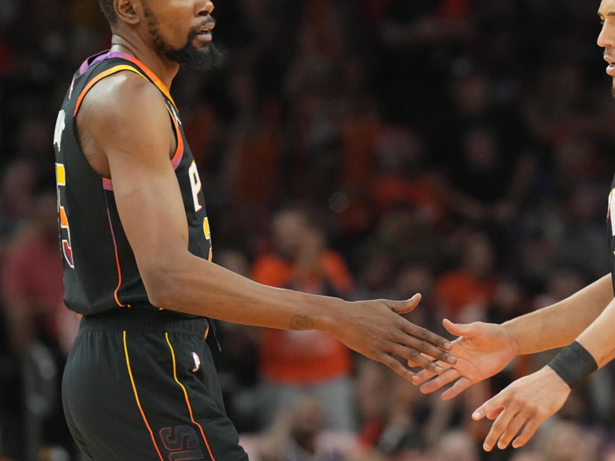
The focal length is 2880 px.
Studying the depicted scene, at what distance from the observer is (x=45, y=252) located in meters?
23.7

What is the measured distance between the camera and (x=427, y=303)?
2418 cm

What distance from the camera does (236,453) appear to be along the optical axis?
9278mm

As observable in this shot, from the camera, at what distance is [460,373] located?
10269 mm

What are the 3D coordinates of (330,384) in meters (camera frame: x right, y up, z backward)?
(0.18, -1.25, -23.26)

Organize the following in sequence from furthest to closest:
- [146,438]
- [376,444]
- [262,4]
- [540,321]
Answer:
[262,4] > [376,444] > [540,321] > [146,438]

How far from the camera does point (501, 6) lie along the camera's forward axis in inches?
1186

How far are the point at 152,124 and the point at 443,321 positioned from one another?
4.17 feet

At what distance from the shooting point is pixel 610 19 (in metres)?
9.77

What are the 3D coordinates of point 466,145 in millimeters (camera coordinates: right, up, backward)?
(1511, 811, -27325)

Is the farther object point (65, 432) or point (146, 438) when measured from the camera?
point (65, 432)

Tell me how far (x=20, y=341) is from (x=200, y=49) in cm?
1428

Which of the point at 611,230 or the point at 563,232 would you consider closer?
the point at 611,230

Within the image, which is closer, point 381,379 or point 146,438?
point 146,438

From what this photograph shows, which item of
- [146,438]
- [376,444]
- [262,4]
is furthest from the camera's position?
[262,4]

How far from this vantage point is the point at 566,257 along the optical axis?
2538 cm

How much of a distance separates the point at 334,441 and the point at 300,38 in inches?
298

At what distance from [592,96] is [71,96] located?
20169 mm

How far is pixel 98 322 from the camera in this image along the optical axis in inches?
368

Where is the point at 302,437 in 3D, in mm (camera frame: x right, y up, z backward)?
(-39, -1589, -22122)

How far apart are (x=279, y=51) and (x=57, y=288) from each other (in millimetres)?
5937

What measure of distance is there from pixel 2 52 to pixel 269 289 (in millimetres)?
19155

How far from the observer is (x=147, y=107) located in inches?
357
